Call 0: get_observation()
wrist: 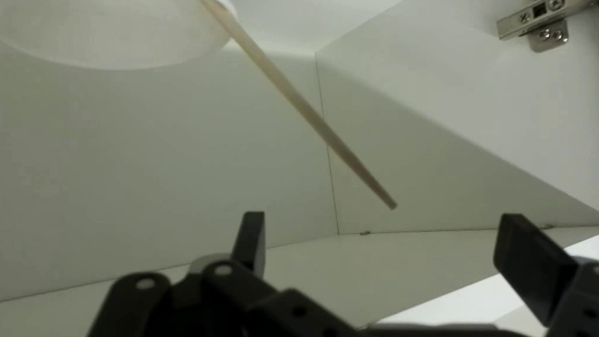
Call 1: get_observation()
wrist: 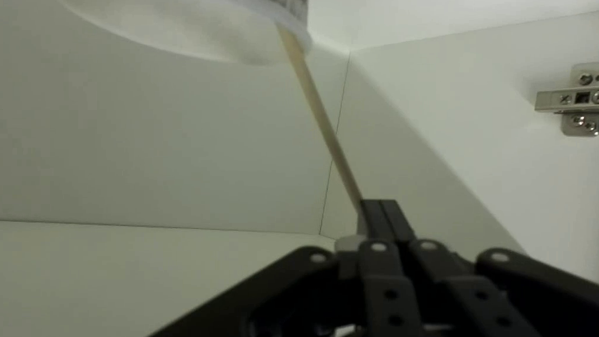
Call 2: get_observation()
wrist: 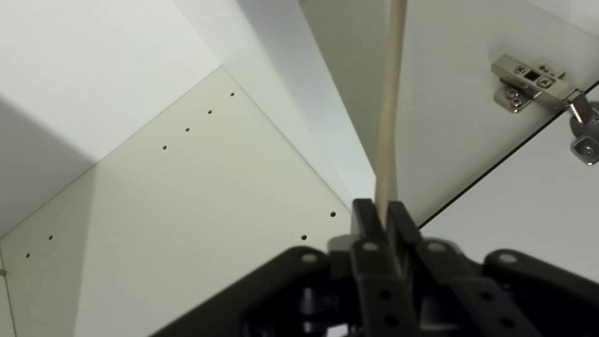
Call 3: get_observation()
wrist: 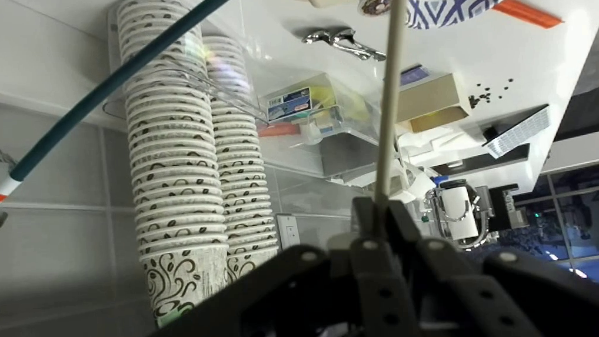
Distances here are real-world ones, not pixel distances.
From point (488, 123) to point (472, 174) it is 108.3 centimetres.
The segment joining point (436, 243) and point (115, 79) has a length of 21.7 centimetres.
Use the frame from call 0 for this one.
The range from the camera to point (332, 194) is 53.3 centimetres.
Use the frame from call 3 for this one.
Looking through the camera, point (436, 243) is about 12.8 centimetres away.
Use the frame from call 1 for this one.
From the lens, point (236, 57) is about 19.8 centimetres away.
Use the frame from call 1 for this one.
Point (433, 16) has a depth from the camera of 40.1 centimetres.
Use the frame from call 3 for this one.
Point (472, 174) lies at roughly 223.3 centimetres from the camera.
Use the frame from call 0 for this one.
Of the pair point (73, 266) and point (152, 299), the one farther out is point (73, 266).
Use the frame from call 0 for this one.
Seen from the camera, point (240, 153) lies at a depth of 46.6 centimetres.
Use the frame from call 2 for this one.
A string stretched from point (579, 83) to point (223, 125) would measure 33.0 centimetres.
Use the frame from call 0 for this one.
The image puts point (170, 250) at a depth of 40.7 centimetres.
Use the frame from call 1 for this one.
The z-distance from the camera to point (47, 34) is 33.9 centimetres.
